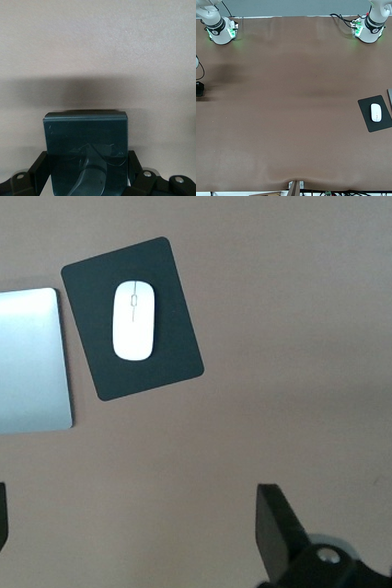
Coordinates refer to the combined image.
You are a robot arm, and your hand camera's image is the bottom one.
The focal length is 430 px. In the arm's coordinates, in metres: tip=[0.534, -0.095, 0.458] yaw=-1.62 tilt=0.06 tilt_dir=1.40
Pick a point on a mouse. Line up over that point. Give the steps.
Mouse: at (134, 320)
Spot straight below the gripper: (169, 361)
Error right in the picture ≈ -0.048 m
Error up in the picture ≈ 0.063 m
Picture right, in the arm's axes = (cos(yaw), sin(yaw)) = (cos(-1.62), sin(-1.62)) = (-0.049, -0.999)
Picture up, in the arm's axes = (-sin(yaw), cos(yaw)) = (0.999, -0.049)
Move = error right × picture right + error up × picture up = -0.048 × (-0.049, -0.999) + 0.063 × (0.999, -0.049) = (0.065, 0.045) m
Target = tip + move = (0.534, -0.095) + (0.065, 0.045) = (0.599, -0.050) m
Length of the move = √(0.065² + 0.045²) = 0.079 m
Already lined up (within 0.02 m)? 0.079 ≥ 0.02, so no
